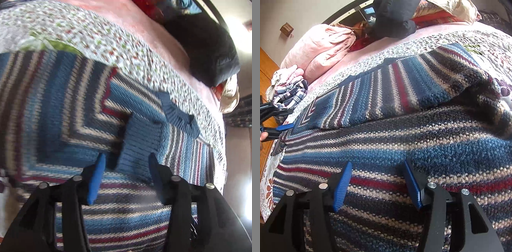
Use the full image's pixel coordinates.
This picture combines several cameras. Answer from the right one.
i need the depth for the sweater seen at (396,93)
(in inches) 7.2 inches.
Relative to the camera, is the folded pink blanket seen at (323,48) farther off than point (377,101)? Yes.
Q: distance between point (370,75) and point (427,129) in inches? 7.8 inches.
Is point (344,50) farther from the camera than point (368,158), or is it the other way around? Point (344,50).
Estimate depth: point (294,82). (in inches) 24.8 inches.
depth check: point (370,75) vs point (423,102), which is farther Point (370,75).
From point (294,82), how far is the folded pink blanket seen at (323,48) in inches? 12.5 inches.
